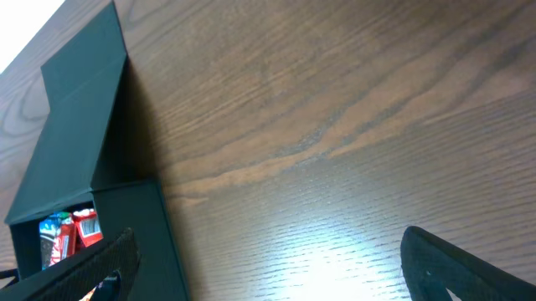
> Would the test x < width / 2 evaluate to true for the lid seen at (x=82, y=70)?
Yes.
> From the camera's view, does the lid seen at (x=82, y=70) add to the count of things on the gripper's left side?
Yes.
